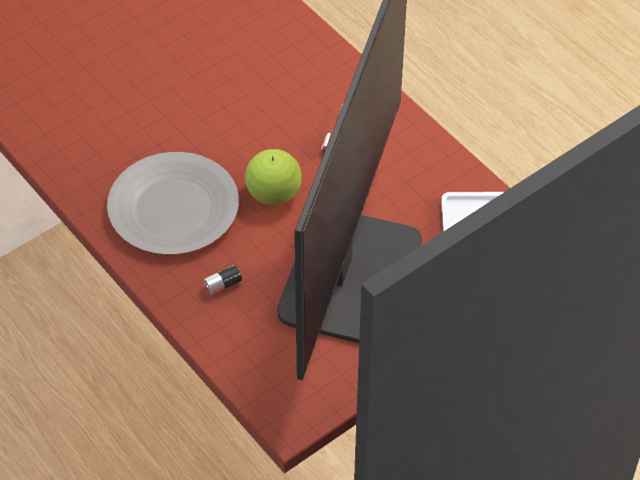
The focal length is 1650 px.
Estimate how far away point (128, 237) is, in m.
2.421
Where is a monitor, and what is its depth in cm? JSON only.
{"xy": [346, 201], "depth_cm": 217.8}
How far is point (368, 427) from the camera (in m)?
1.860
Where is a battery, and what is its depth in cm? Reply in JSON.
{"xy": [222, 279], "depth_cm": 236.5}
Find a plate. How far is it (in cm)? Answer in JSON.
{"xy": [172, 202], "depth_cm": 247.8}
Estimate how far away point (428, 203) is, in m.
2.483
